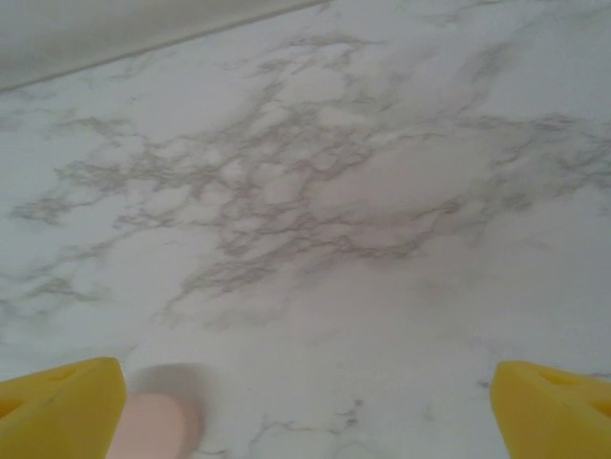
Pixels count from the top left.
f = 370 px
- Relative to the hand, does the orange case near (158, 426) fall on the left or right?
- left
- Given the gripper's current pointing direction, how far ahead of the fingertips is the orange case near (158, 426), in centimetres?
- 6 cm
- Along the gripper's own up/down axis, how far is the orange case near (158, 426) from the gripper's pointing line, in centimetres?
- down 11 cm
